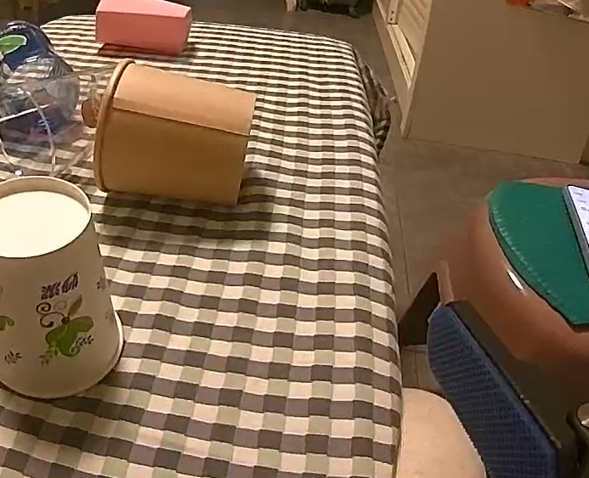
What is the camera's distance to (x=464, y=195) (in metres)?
1.27

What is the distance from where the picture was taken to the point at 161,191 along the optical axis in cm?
30.3

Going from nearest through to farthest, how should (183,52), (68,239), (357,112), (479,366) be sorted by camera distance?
(479,366)
(68,239)
(357,112)
(183,52)

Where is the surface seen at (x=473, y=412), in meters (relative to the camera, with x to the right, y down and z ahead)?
(0.036, 0.035, 0.095)

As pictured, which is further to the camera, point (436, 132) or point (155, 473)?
point (436, 132)

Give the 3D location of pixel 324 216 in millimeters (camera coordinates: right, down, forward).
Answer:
(19, -14, 332)

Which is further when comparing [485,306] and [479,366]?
[485,306]

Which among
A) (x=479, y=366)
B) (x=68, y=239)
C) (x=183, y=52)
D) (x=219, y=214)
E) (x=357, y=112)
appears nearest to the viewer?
(x=479, y=366)

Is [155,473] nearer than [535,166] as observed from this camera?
Yes

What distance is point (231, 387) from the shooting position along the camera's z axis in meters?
0.23

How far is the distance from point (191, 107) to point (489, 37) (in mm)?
1192

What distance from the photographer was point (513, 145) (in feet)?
4.72

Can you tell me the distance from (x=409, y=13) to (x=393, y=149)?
2.067ft

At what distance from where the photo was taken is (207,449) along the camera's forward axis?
205 mm

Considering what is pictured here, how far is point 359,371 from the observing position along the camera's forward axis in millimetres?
243

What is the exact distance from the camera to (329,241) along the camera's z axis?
1.025 feet

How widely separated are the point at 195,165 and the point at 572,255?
1.062ft

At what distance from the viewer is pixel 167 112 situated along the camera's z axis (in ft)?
0.91

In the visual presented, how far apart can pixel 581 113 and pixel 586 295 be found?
123.0 cm

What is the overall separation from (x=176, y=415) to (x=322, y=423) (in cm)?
6.3

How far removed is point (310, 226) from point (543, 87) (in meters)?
1.27

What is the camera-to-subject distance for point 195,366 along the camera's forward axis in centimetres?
23.7

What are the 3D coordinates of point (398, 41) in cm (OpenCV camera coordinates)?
(39.0, -69.3, 176.9)
